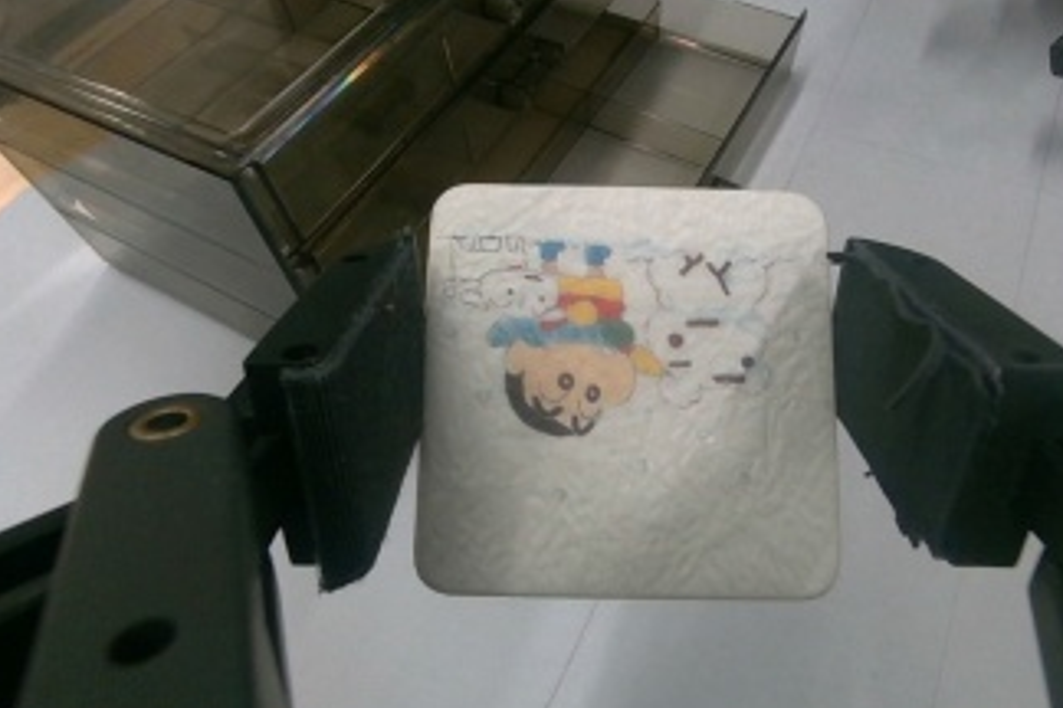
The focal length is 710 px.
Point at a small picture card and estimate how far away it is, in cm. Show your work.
Location: (625, 473)
Edge pixels: (627, 593), (632, 190)
Size in the image = sqrt((632 - 627)^2 + (593 - 190)^2) = 403 px
Actual size: about 5.0 cm
Distance from the camera = focal length * actual size / size in the image = 710 * 5.0 / 403 = 8.8 cm
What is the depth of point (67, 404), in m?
0.251
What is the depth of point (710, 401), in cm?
8.7
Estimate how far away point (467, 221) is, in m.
0.091
